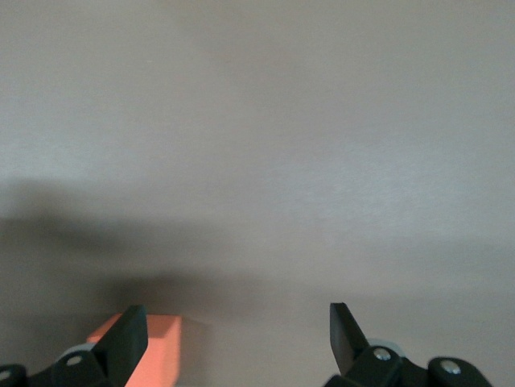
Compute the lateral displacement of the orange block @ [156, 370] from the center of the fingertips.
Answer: left 7.1 cm
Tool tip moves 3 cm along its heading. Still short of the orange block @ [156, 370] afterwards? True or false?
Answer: true
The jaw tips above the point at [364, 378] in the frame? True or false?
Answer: true
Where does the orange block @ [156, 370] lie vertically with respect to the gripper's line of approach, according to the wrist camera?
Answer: down 9.0 cm
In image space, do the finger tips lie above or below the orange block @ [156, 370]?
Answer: above
